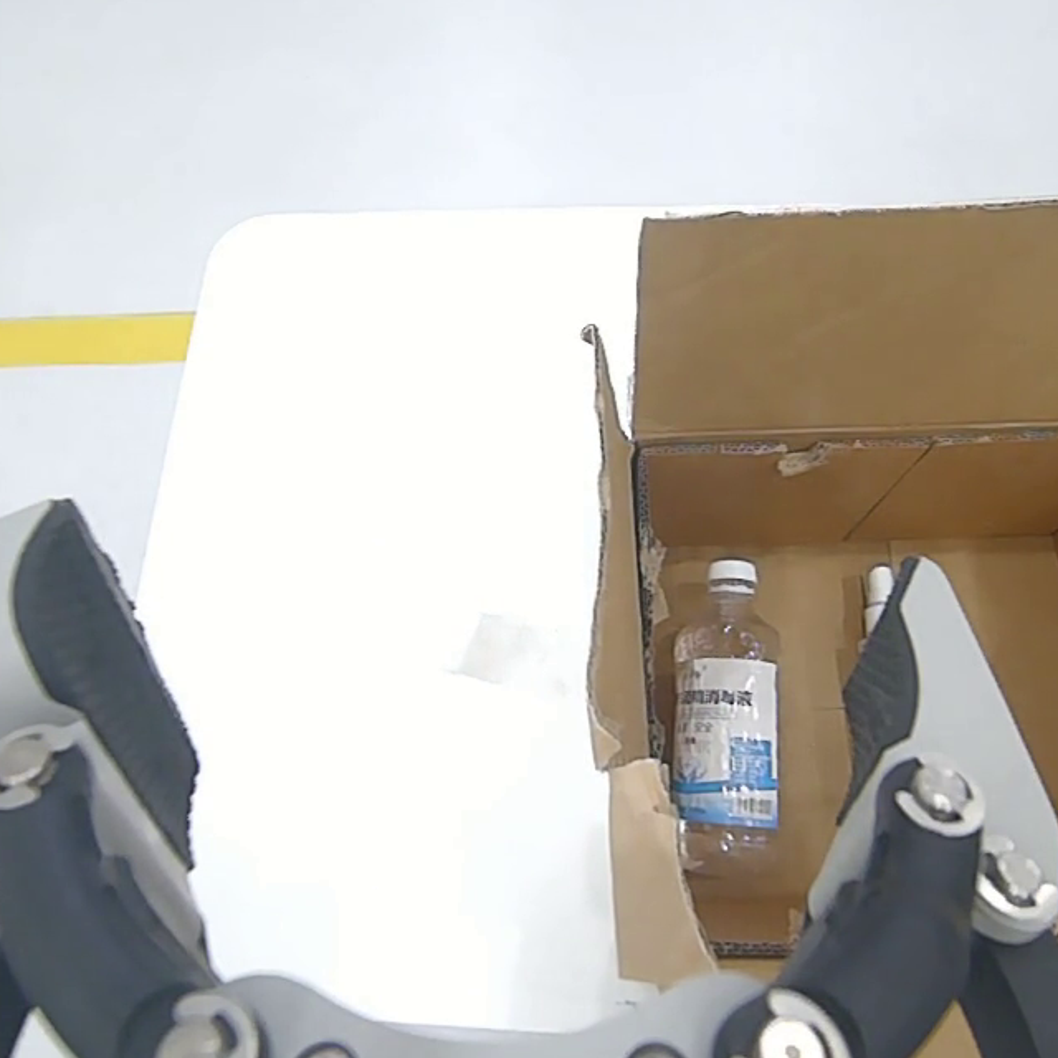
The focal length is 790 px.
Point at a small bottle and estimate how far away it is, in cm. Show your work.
Position in the image: (724, 782)
Edges: (724, 878), (727, 559)
Apparent span = √((727 - 724)² + (878 - 559)²) = 319 px
Physical span ≈ 18.2 cm
Depth = focal length · physical span / apparent span = 790 · 18.2 / 319 = 45.1 cm
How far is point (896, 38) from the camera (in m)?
1.457
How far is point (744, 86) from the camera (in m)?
1.447
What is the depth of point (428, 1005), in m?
0.462
